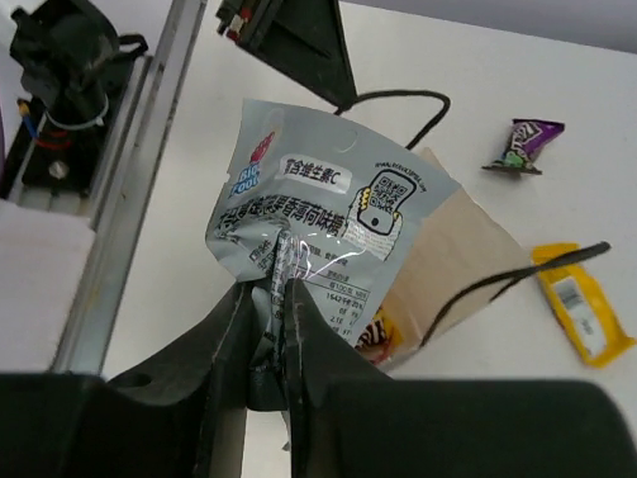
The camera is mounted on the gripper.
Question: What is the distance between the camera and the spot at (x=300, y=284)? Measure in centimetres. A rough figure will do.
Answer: The spot at (x=300, y=284) sits about 14 centimetres away.

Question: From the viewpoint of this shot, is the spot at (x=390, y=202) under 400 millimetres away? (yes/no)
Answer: Yes

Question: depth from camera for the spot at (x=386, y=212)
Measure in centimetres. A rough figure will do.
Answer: Its depth is about 16 centimetres.

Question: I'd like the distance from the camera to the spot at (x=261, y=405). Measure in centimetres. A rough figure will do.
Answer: Somewhere near 12 centimetres.

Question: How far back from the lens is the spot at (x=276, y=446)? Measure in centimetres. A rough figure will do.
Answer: I'd say 42 centimetres.

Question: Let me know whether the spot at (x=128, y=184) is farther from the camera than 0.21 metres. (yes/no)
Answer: Yes

